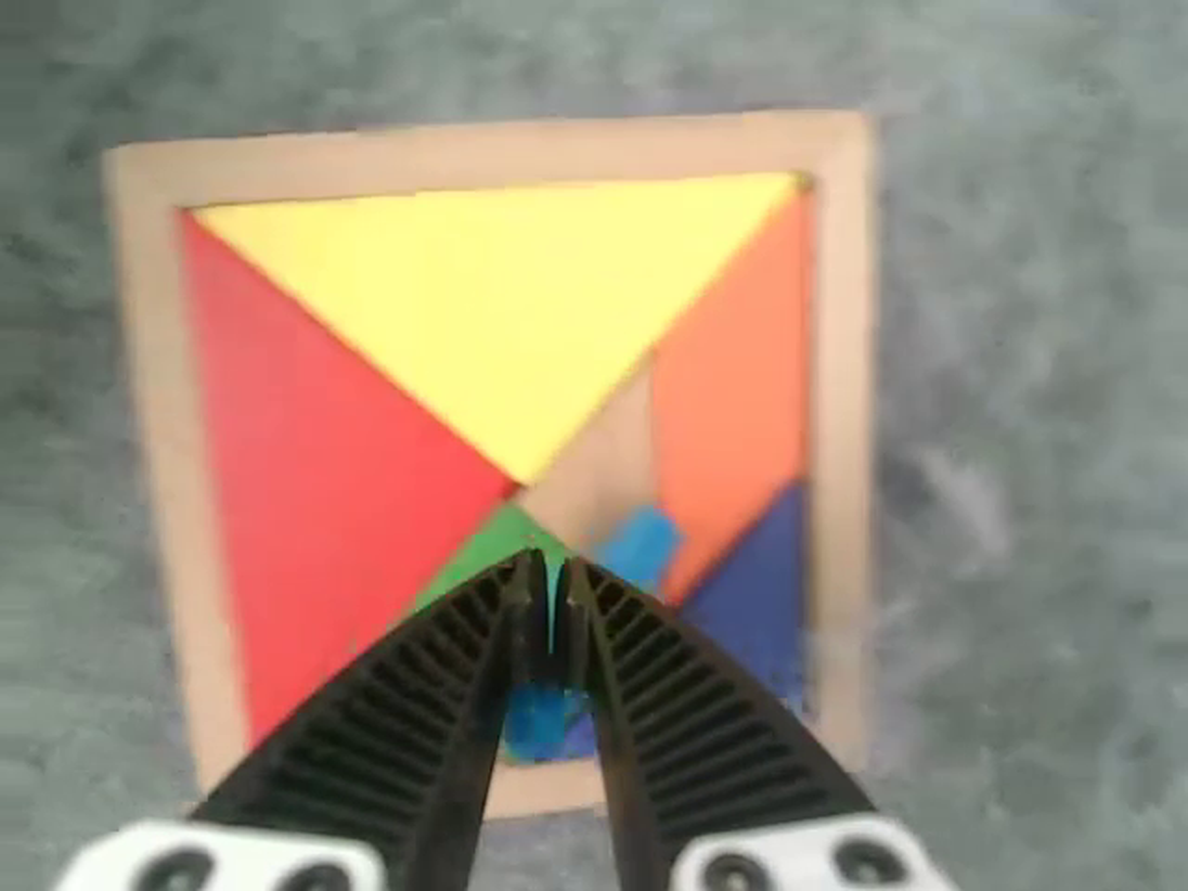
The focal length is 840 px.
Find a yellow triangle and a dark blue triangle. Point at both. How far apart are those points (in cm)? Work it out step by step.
Yellow triangle: pixel (503, 299), depth ≈ 14.5 cm
Dark blue triangle: pixel (752, 594), depth ≈ 16.0 cm
Offset across the image ≈ 7.1 cm
Depth offset = 16.0 − 14.5 = 1.5 cm
Distance = √(offset across the image² + depth offset²) = √(7.1² + 1.5²) = 7.3 cm
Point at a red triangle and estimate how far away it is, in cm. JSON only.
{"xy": [318, 483], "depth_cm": 14.7}
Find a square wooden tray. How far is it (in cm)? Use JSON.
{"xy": [839, 372], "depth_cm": 15.3}
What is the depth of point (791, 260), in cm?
14.7
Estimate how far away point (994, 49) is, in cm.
15.0
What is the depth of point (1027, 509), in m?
0.17
